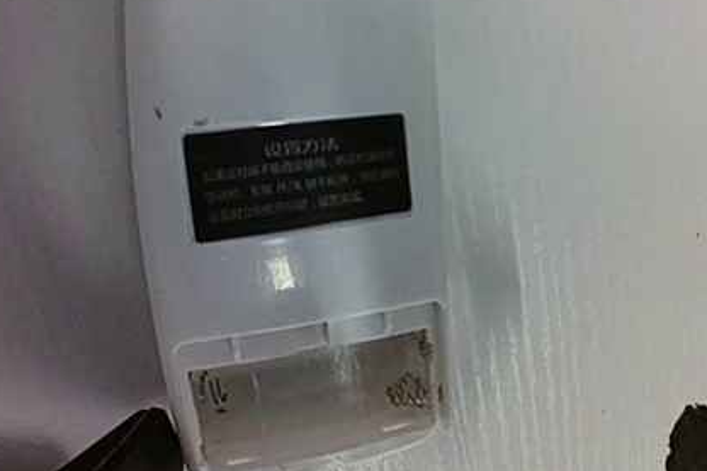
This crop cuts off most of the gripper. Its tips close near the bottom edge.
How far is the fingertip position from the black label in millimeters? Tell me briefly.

Distance from the fingertips to the black label: 53 millimeters.

